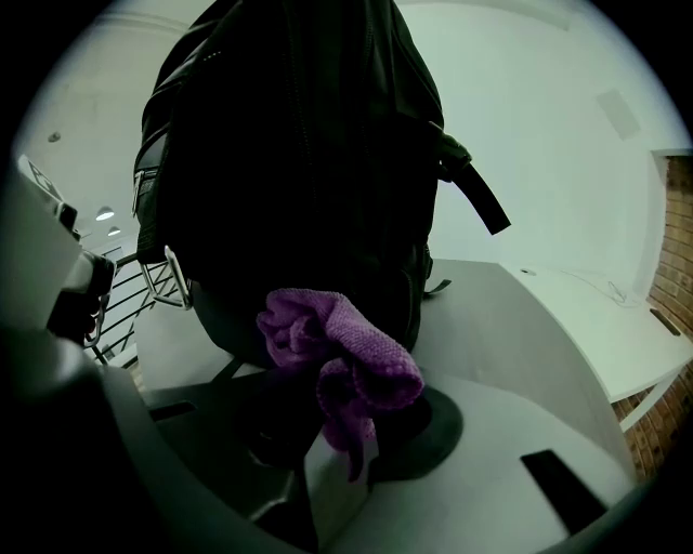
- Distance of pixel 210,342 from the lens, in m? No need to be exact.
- 0.26 meters
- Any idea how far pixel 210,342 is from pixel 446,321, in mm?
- 474 millimeters
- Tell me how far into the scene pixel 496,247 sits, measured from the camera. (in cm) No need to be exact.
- 51 centimeters
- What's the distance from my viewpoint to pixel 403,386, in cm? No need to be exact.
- 7 centimeters
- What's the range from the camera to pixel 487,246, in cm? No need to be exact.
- 52 centimeters
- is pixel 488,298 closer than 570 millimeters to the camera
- yes
